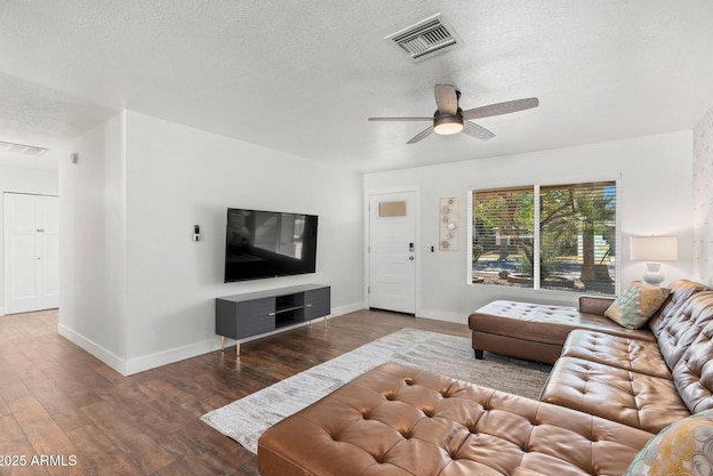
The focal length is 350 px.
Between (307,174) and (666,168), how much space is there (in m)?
4.40

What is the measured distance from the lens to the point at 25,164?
5.66 m

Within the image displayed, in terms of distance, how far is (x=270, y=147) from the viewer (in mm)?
4555

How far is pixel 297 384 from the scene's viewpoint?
301 centimetres

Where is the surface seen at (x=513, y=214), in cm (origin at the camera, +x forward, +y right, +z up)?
(487, 222, 34)

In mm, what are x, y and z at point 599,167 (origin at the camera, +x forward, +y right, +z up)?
(4241, 2990, 871)

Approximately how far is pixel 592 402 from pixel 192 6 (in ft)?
9.45

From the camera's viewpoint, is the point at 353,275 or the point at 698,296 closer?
the point at 698,296

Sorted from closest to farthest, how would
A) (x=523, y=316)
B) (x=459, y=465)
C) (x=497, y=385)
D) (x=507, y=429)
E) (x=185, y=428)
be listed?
(x=459, y=465), (x=507, y=429), (x=185, y=428), (x=497, y=385), (x=523, y=316)

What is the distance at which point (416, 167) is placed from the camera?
223 inches

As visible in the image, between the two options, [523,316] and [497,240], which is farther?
[497,240]

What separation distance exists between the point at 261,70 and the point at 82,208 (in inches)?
120

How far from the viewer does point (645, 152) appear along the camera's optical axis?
13.0 feet

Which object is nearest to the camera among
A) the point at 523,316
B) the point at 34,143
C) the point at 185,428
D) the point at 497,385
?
the point at 185,428

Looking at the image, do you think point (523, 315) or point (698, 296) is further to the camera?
point (523, 315)

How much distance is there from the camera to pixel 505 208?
4940mm

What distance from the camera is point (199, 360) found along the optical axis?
3.62 m

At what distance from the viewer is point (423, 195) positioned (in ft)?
18.4

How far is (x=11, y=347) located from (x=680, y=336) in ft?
20.8

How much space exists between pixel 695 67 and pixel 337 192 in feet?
14.1

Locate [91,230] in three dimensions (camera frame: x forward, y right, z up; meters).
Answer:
(3.84, -2.90, 0.09)

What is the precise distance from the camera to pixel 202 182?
12.7 feet

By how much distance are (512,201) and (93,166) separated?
520 cm
